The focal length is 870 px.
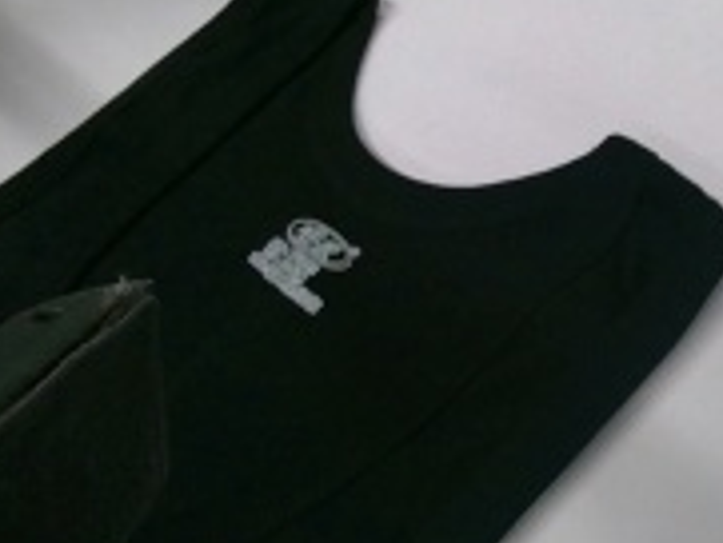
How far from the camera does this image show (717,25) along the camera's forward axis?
25.8 cm

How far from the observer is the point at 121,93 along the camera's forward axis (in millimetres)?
317

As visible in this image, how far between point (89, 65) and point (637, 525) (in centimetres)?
25.4

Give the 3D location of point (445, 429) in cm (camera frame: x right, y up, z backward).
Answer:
(2.1, -3.9, -21.4)

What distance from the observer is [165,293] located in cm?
26.5

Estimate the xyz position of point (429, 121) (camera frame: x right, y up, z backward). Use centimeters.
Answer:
(2.2, 4.7, -27.2)

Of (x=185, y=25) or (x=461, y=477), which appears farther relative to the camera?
(x=185, y=25)

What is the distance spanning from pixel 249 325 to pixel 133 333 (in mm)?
164

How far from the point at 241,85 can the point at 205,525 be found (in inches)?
5.82

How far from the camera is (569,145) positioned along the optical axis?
0.825 ft

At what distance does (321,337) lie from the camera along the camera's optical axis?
0.240m

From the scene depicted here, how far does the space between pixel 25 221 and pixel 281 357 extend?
0.363ft

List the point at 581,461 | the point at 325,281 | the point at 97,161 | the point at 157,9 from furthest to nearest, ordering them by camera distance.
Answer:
the point at 157,9
the point at 97,161
the point at 325,281
the point at 581,461

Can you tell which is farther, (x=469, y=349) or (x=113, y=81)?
(x=113, y=81)

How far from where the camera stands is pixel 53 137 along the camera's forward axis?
320 mm

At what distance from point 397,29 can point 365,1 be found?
18 mm

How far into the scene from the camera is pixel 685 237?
0.723 ft

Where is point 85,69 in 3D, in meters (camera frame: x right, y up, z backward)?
(-0.099, 0.075, -0.336)

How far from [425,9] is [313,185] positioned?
0.080 m

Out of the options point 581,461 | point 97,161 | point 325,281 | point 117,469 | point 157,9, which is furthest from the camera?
point 157,9

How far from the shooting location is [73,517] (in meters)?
0.077

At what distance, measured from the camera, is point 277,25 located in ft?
1.025
